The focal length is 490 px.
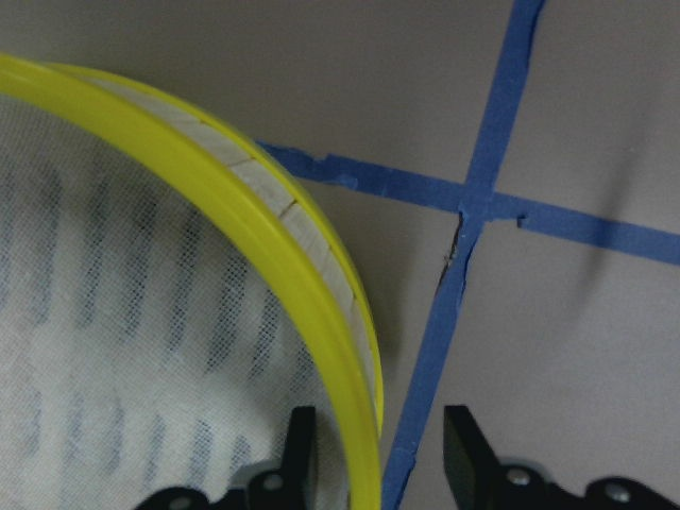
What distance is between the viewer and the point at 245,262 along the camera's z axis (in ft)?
0.480

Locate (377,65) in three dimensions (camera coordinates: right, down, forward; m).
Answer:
(0.010, -0.058, 0.153)

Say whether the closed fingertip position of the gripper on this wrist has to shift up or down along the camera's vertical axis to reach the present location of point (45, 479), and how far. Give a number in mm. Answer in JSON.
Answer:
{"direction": "down", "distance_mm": 21}

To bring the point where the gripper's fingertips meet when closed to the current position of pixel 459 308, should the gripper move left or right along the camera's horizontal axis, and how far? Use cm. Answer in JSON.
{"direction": "right", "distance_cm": 2.9}

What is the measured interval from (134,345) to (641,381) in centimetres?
17.4

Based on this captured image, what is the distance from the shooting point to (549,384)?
0.577ft

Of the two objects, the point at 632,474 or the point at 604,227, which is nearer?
the point at 604,227

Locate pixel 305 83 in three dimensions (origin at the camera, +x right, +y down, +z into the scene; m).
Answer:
(-0.013, -0.053, 0.155)

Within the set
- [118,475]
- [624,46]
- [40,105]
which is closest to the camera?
[40,105]

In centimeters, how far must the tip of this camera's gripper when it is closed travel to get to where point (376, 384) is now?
1.8

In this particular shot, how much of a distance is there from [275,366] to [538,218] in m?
0.097

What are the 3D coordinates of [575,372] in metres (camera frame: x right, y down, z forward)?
(0.081, 0.043, 0.174)

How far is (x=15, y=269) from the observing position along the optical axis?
15.3 cm

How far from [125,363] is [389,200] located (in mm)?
101

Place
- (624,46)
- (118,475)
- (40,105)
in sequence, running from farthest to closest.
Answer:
(118,475)
(624,46)
(40,105)

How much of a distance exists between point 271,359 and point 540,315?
0.093m

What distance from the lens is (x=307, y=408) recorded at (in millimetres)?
153

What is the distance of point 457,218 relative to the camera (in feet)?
0.535

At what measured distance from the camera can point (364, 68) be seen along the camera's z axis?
6.03 inches

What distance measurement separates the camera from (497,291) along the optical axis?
0.169m

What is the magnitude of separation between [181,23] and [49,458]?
0.507 ft

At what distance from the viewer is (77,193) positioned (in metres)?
0.144

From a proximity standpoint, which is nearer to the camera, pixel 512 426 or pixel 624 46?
pixel 624 46

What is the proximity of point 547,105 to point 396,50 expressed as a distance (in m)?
0.050

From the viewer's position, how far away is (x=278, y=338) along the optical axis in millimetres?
150

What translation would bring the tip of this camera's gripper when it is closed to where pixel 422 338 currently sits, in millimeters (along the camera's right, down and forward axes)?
(16, -29, 15)

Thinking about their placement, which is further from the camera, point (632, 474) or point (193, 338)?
point (632, 474)
